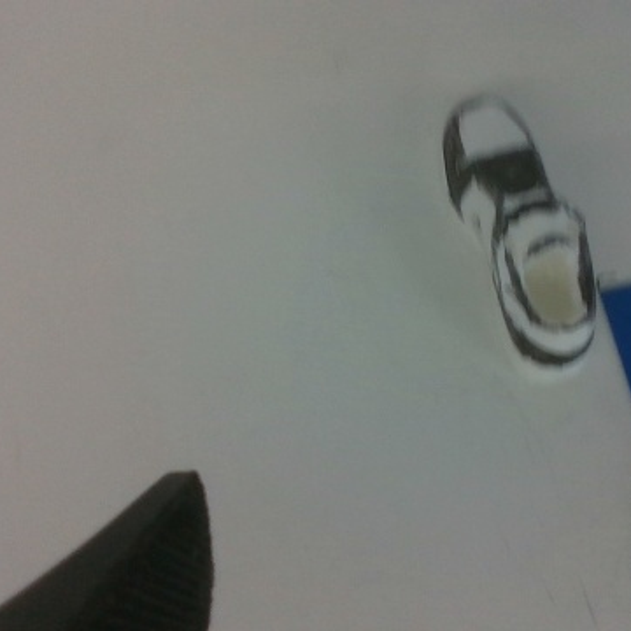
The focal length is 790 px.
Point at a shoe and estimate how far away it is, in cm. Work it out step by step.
Location: (528, 226)
Edge pixels: (487, 248), (575, 210)
Apparent size = √((575 − 487)² + (248 − 210)²) = 96 px
Physical size ≈ 4.7 cm
Distance = focal length × physical size ÷ apparent size = 790 × 4.7 ÷ 96 = 38.7 cm
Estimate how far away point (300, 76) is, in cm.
48.6
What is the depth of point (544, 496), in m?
0.404
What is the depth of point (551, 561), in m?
0.394
